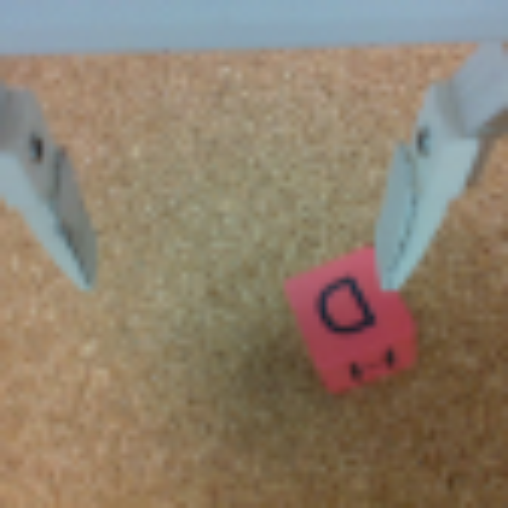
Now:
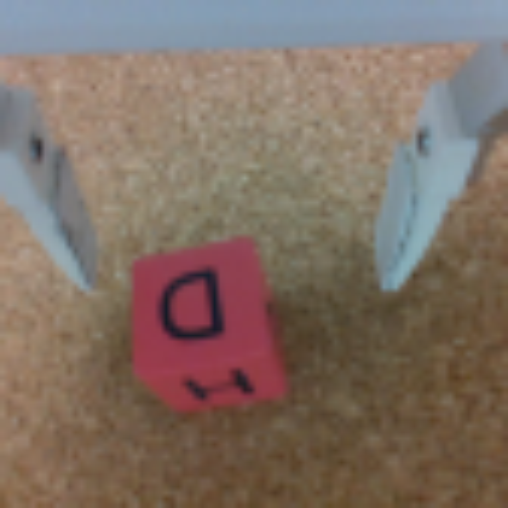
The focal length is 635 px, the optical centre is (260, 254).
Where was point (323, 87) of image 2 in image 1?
[369, 111]
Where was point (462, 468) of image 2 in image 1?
out of view
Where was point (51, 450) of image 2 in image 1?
[242, 443]
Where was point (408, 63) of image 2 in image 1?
[434, 78]
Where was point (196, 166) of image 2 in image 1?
[283, 196]
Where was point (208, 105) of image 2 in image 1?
[277, 144]
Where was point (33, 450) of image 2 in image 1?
[227, 446]
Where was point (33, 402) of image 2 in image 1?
[214, 410]
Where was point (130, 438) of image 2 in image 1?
[302, 420]
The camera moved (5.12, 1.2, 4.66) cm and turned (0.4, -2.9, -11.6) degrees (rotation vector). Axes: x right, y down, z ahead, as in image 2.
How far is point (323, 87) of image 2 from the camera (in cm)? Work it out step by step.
Match in image 1: (369, 111)
Lens distortion: small
With the camera's turn undone = (369, 111) rotated by (-0.4, 2.9, 11.6) degrees = (428, 142)
Shift in x = 428 - 323 = 105 px
Pixels from centre = 428 - 260 = 168 px
Depth = (focal length × move right - pixels from centre × move ahead) / shift = (635 × 5.12 - 168 × 4.66) / 105 = (3251.2 - 782.88) / 105 = 2468.32 / 105 = 23.5 cm
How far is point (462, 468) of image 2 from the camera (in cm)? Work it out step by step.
Match in image 1: out of view, so can't triangulate
Estimated depth ≈ 16.6 cm
